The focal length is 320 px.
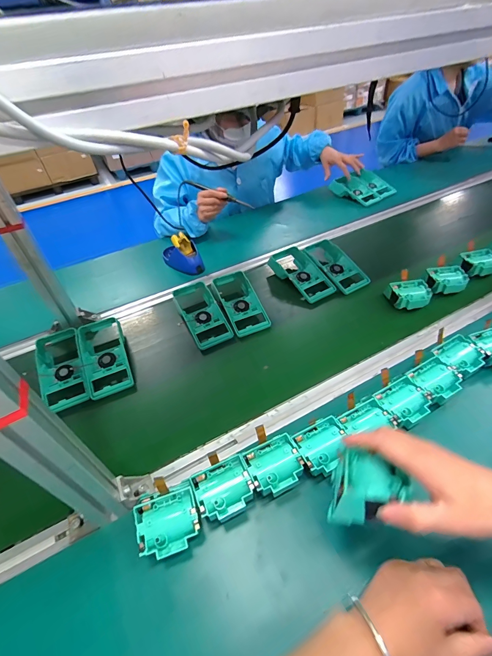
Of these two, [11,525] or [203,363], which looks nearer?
[203,363]

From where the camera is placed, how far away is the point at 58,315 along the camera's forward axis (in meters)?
0.695

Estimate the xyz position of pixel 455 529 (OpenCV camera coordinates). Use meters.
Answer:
(0.179, 0.173, 0.273)

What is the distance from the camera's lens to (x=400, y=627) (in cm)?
29.0

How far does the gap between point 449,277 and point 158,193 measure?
886 millimetres

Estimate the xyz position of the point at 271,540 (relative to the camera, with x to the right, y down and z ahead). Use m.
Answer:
(0.032, 0.260, 0.389)

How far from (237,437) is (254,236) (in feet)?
2.973

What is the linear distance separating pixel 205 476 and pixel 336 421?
0.661 ft

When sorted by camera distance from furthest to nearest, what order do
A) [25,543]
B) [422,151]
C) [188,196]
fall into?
[422,151] > [188,196] > [25,543]

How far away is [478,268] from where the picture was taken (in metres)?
0.752

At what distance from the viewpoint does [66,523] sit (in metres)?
0.438

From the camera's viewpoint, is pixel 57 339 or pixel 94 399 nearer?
pixel 94 399

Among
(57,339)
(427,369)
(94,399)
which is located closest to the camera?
(427,369)

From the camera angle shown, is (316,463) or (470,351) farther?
(470,351)

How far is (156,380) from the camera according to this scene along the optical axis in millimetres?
627

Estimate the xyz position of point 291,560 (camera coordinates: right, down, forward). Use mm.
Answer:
(54, 275, 377)

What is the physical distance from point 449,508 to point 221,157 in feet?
1.165

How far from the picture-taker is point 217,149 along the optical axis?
249mm

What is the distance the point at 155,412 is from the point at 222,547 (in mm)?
253

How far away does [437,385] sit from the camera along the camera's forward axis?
50.1 cm

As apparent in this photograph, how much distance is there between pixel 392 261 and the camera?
5.283 ft

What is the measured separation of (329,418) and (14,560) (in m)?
0.462

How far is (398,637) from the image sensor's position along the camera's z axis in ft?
0.939
